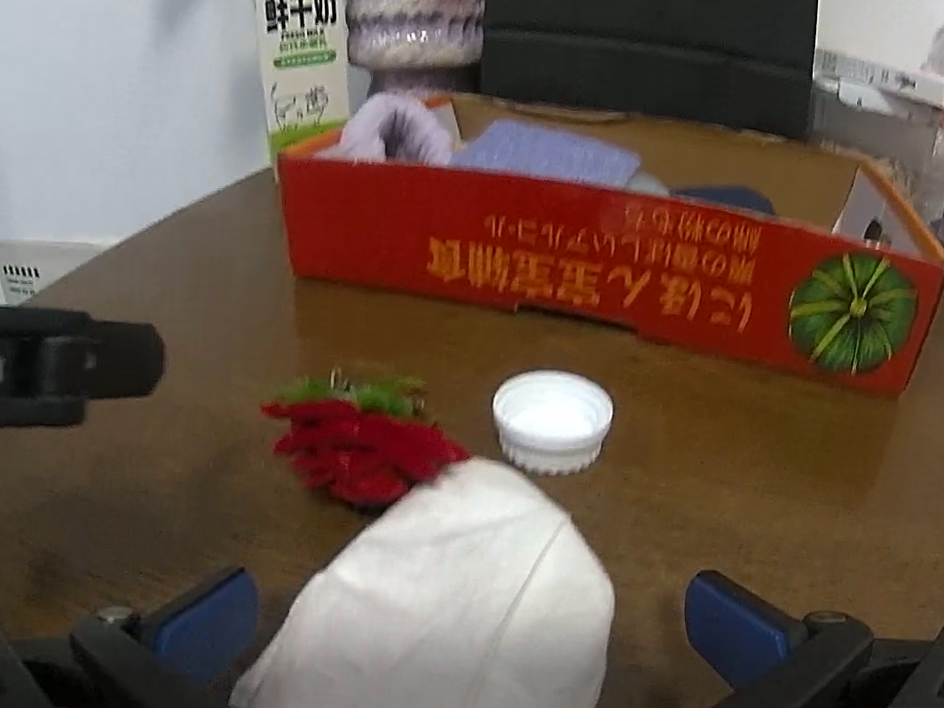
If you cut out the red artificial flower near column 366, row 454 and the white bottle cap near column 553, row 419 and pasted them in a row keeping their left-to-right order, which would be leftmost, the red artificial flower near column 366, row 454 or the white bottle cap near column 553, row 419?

The red artificial flower.

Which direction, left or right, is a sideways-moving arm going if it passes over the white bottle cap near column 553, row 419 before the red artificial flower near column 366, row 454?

Left.

